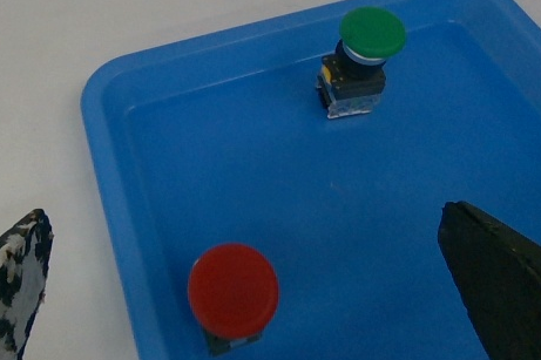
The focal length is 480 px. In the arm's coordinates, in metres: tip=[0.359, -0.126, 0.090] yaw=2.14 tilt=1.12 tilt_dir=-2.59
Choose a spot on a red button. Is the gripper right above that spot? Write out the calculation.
Red button: pixel (234, 286)
Spot straight below the gripper: (232, 327)
Offset right in the image ≈ 0.001 m
Offset up in the image ≈ 0.016 m
Image right, in the arm's axes = (cos(yaw), sin(yaw)) = (cos(2.14), sin(2.14)) = (-0.539, 0.842)
Image up, in the arm's axes = (-sin(yaw), cos(yaw)) = (-0.842, -0.539)
Move = offset right × image right + offset up × image up = 0.001 × (-0.539, 0.842) + 0.016 × (-0.842, -0.539) = (-0.014, -0.008) m
Target = tip + move = (0.359, -0.126) + (-0.014, -0.008) = (0.345, -0.134) m
Length of the move = √((-0.014)² + (-0.008)²) = 0.016 m
Lined up (within 0.02 m)? 0.016 < 0.02, so yes
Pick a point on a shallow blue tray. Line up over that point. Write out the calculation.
Shallow blue tray: pixel (215, 143)
Spot straight below the gripper: (232, 327)
Offset right in the image ≈ -0.003 m
Offset up in the image ≈ 0.129 m
Image right, in the arm's axes = (cos(yaw), sin(yaw)) = (cos(2.14), sin(2.14)) = (-0.539, 0.842)
Image up, in the arm's axes = (-sin(yaw), cos(yaw)) = (-0.842, -0.539)
Move = offset right × image right + offset up × image up = -0.003 × (-0.539, 0.842) + 0.129 × (-0.842, -0.539) = (-0.107, -0.072) m
Target = tip + move = (0.359, -0.126) + (-0.107, -0.072) = (0.252, -0.198) m
Length of the move = √((-0.107)² + (-0.072)²) = 0.129 m
Lined up already (within 0.02 m)? 0.129 ≥ 0.02, so no
